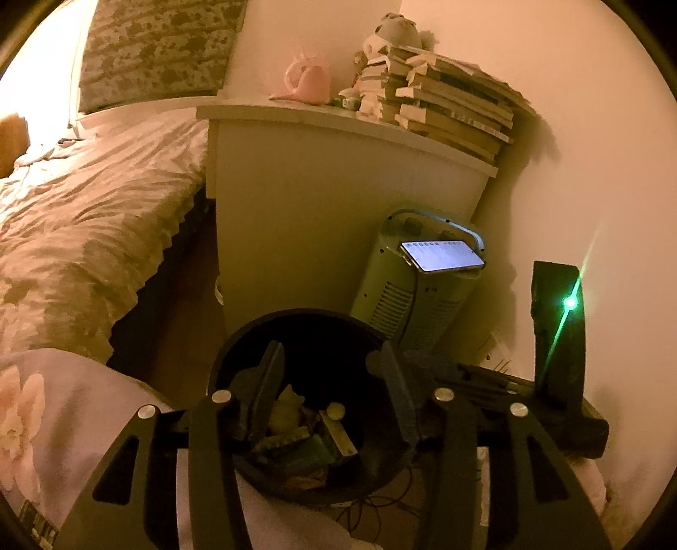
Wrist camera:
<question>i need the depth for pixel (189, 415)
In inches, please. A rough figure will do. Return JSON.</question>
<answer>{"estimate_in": 3}</answer>
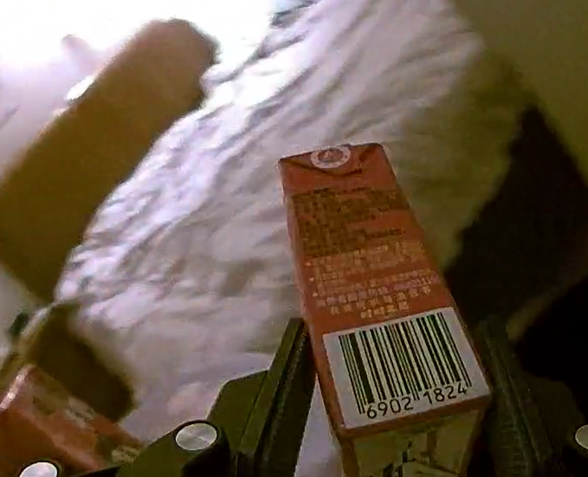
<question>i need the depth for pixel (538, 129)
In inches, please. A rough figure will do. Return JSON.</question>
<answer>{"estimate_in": 35}</answer>
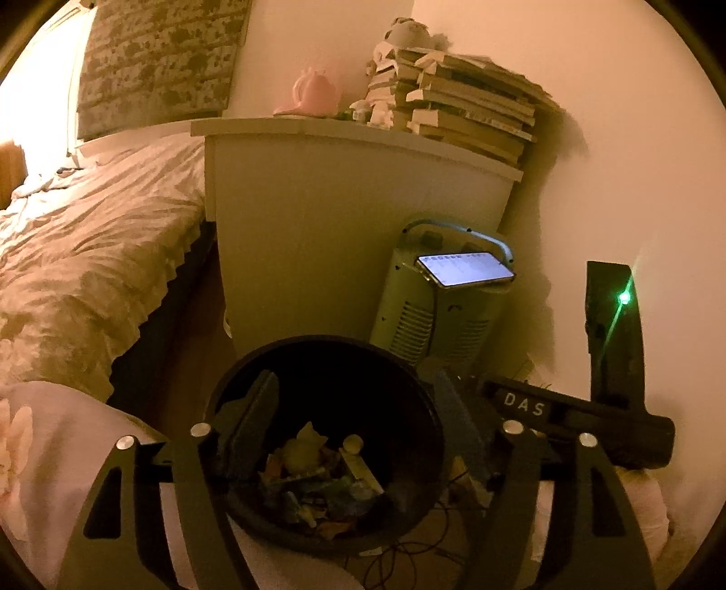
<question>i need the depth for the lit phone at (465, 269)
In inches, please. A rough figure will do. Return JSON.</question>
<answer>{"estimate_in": 15}</answer>
